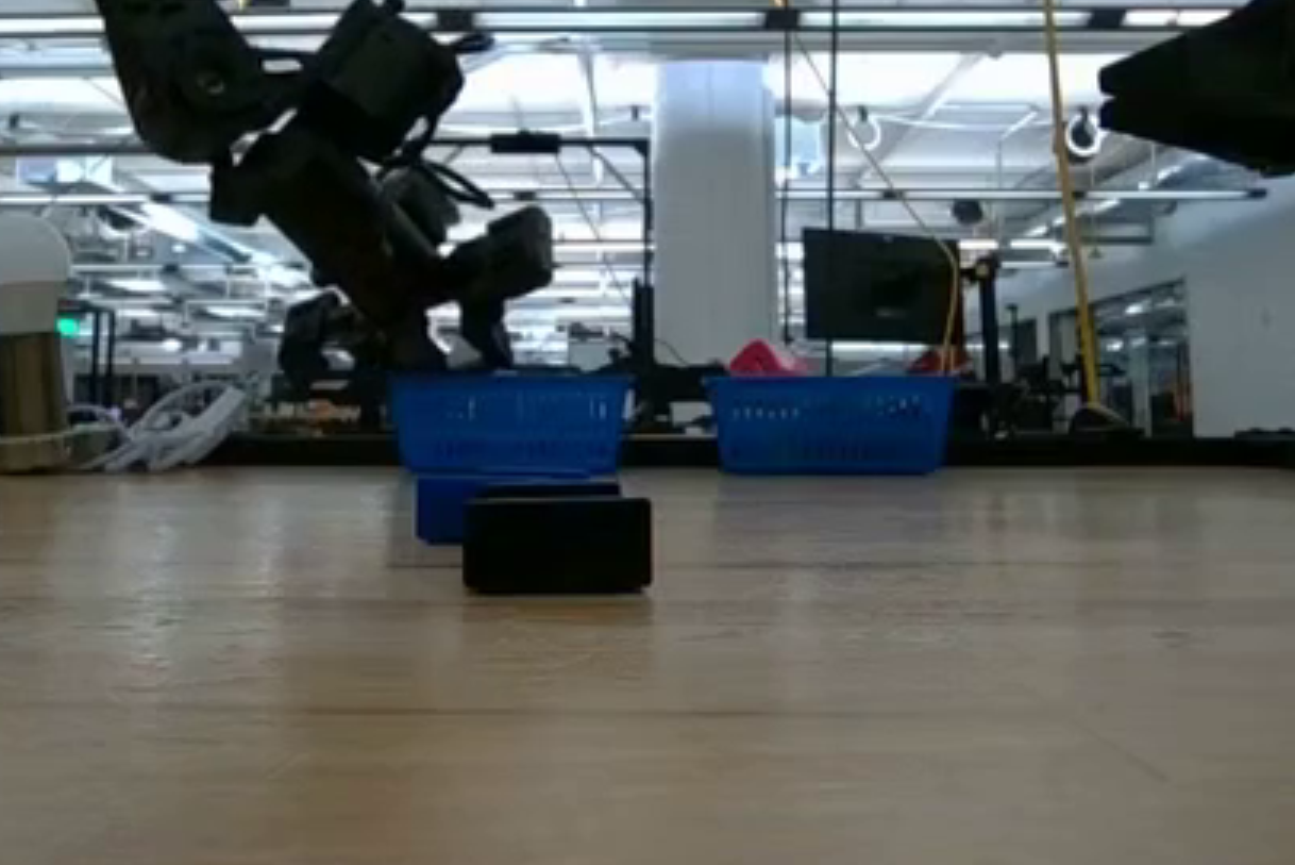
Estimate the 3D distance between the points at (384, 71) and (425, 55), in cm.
2.7
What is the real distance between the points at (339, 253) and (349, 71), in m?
0.097
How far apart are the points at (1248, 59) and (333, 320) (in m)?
0.488
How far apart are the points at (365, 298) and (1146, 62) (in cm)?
40.4
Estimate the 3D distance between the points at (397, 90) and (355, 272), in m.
0.101
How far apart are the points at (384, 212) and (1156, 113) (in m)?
0.388
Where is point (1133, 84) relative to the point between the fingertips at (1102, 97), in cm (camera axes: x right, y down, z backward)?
-0.2, 0.1, 3.3
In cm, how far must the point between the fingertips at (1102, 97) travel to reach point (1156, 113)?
3.5
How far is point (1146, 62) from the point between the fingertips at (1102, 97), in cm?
3.7
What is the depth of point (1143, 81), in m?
0.438
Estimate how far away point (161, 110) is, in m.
0.494
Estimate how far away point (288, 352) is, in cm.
62.3
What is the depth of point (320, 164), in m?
0.529
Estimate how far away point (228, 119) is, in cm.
51.2
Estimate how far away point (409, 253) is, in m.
0.580
